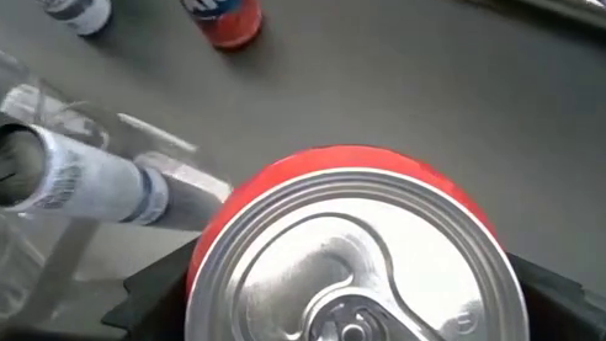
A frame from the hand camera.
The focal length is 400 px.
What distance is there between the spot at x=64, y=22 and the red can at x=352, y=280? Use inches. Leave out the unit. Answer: 18.6
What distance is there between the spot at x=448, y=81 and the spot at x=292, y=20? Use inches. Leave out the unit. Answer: 6.7
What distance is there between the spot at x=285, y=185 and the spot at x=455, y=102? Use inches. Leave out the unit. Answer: 13.2
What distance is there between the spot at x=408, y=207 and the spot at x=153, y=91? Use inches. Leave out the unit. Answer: 15.8
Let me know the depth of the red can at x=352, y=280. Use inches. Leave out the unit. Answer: 2.9
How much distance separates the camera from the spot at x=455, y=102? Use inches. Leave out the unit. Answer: 14.6
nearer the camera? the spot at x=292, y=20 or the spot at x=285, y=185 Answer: spot at x=285, y=185
